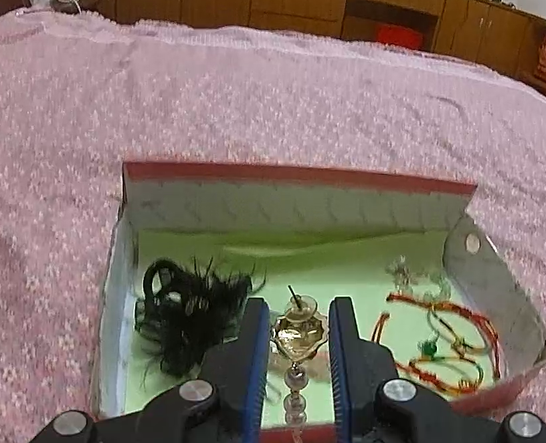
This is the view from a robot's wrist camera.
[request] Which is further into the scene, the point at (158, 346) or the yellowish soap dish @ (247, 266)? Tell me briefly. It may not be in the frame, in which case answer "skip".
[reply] skip
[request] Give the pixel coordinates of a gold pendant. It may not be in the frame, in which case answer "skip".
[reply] (298, 334)
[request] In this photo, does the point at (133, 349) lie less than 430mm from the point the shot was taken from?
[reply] Yep
